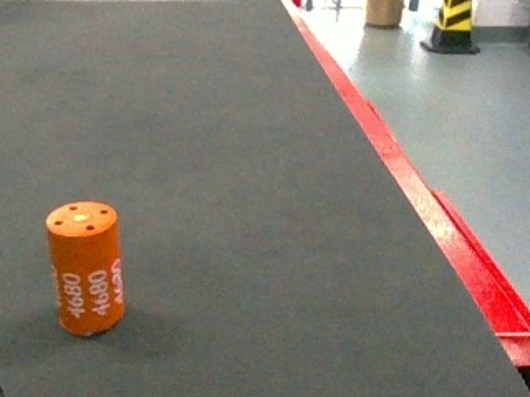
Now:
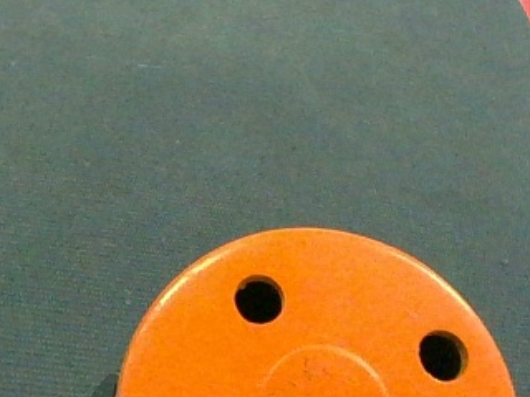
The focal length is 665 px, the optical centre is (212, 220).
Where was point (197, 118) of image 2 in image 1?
[148, 286]
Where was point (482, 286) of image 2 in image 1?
[360, 360]
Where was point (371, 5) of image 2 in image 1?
[276, 194]
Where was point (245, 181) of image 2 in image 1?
[184, 320]
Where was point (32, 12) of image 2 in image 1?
[28, 239]
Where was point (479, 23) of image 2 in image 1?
[359, 192]
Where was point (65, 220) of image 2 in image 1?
[57, 363]
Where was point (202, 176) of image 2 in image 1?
[153, 322]
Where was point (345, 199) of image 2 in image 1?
[256, 321]
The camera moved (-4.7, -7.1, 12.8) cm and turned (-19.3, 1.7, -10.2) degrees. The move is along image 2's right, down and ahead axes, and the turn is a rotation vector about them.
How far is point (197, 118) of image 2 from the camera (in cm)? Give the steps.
Same point in image 1: (148, 286)
Lens distortion: small
Without the rotation = (148, 286) rotated by (19.3, -1.7, 10.2) degrees = (135, 45)
Disparity in y = 45 - 118 = -73 px
Pixels from centre = 45 - 220 = -175 px
Depth = (focal length * move down - pixels from centre * move ahead) / disparity = (665 * (-7.1) - (-175) * 12.8) / (-73) = (-4721.5 - (-2240)) / (-73) = -2481.5 / (-73) = 34.0 cm
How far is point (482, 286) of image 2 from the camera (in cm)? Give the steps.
Same point in image 1: (360, 360)
Lens distortion: small
Without the rotation = (360, 360) rotated by (19.3, -1.7, 10.2) degrees = (330, 156)
Disparity in x = 330 - 482 = -152 px
Pixels from centre = 330 - 212 = 118 px
Depth = (focal length * move right - pixels from centre * move ahead) / disparity = (665 * (-4.7) - 118 * 12.8) / (-152) = (-3125.5 - 1510.4) / (-152) = -4635.9 / (-152) = 30.5 cm
